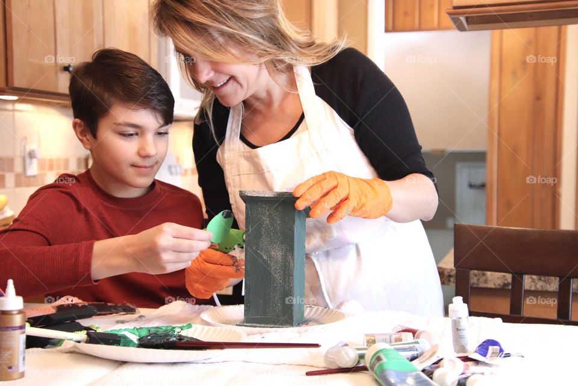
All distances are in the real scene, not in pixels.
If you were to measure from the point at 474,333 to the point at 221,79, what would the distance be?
2.22ft

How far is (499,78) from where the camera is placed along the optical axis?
333 centimetres

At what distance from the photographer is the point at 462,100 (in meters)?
3.50

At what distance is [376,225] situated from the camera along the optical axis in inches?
53.1

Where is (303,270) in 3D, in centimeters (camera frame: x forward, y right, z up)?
(108, 3, -14)

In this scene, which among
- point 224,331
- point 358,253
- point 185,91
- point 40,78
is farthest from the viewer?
point 185,91

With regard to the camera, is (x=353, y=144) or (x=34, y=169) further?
(x=34, y=169)

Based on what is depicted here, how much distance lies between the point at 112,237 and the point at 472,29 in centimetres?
134

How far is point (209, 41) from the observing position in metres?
1.19

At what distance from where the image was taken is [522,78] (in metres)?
3.27

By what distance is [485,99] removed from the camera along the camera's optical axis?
3418 millimetres

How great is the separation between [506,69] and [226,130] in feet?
7.82

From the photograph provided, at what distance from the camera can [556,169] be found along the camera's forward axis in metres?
3.17

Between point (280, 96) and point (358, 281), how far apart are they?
46 centimetres

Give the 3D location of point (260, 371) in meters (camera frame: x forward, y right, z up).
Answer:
(0.79, -0.04, -0.24)

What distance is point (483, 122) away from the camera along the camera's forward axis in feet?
11.2

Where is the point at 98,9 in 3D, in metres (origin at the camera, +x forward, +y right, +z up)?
(2.30, -0.73, 0.71)

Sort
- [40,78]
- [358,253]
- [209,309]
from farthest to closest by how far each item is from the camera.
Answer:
[40,78] > [358,253] > [209,309]

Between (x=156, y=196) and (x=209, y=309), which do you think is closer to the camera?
(x=209, y=309)

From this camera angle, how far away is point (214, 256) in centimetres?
120

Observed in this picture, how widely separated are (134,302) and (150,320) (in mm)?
417

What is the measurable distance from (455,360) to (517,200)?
2747 mm

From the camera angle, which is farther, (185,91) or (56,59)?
(185,91)
